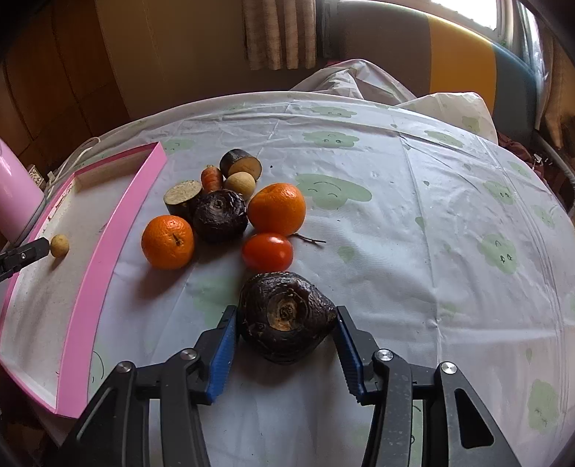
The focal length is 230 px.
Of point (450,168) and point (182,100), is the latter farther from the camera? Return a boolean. true
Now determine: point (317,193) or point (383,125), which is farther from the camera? point (383,125)
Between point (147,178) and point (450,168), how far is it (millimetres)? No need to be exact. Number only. 353
